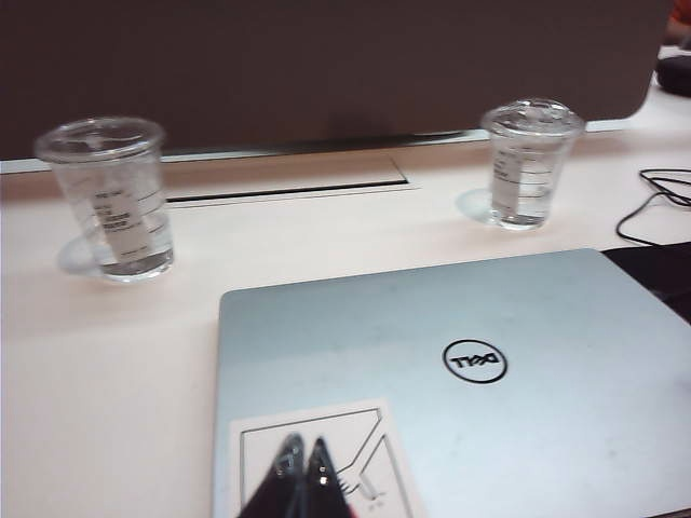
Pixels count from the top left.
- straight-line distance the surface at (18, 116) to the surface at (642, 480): 73.0 cm
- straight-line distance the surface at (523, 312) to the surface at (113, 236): 32.9 cm
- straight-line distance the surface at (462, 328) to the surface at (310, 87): 44.2 cm
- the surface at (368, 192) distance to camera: 59.4 cm
